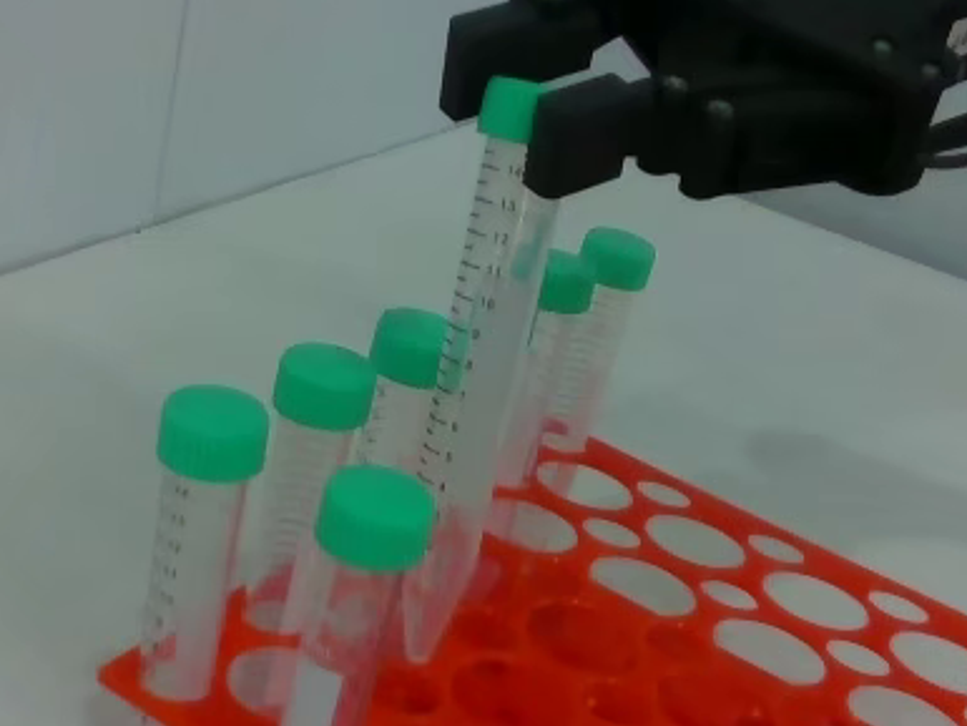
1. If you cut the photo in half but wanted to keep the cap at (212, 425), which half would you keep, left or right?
left
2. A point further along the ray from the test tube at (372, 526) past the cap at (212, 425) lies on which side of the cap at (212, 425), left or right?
left
